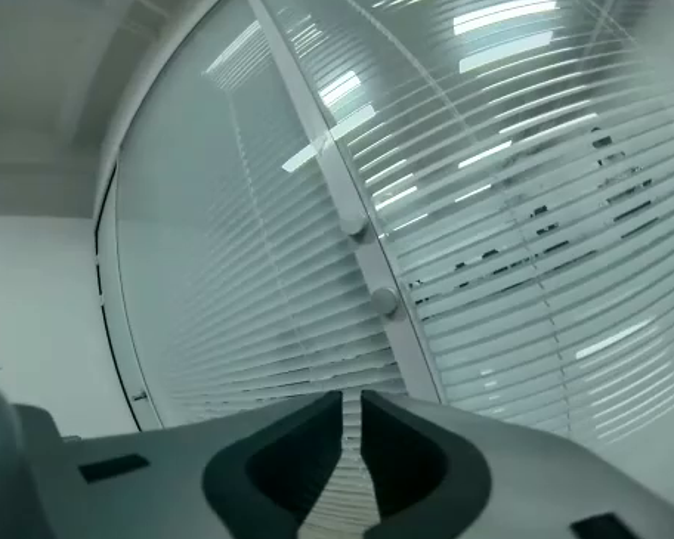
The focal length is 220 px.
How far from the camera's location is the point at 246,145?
0.42 metres

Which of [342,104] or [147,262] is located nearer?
[342,104]

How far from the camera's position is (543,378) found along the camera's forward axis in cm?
18.6

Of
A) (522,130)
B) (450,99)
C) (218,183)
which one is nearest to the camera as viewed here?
(522,130)

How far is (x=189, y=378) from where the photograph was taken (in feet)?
1.84

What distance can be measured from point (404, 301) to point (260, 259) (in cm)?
26.9

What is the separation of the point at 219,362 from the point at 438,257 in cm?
51.7

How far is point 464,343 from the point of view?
0.769 ft

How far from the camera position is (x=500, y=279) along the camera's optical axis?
0.712 ft

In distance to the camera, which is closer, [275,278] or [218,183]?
[275,278]

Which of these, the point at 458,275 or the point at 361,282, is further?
the point at 361,282

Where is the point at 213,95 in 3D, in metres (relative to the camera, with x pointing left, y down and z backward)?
(0.338, -0.479, -0.489)

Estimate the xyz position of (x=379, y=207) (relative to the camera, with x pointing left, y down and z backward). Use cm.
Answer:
(-5.4, -8.1, -28.2)

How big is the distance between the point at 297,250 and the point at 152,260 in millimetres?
625

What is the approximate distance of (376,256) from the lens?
0.27 metres

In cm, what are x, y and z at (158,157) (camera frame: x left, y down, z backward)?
(63.0, -40.6, -63.9)

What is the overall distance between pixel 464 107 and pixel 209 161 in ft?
1.75

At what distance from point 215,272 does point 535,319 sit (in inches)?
22.27

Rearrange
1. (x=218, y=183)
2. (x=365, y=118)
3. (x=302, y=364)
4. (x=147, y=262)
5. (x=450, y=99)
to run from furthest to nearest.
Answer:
1. (x=147, y=262)
2. (x=218, y=183)
3. (x=302, y=364)
4. (x=365, y=118)
5. (x=450, y=99)

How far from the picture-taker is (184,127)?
0.56 m

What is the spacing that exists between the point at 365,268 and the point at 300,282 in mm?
131

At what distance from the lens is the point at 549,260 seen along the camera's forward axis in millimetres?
190

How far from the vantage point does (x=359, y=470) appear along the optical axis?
0.31m
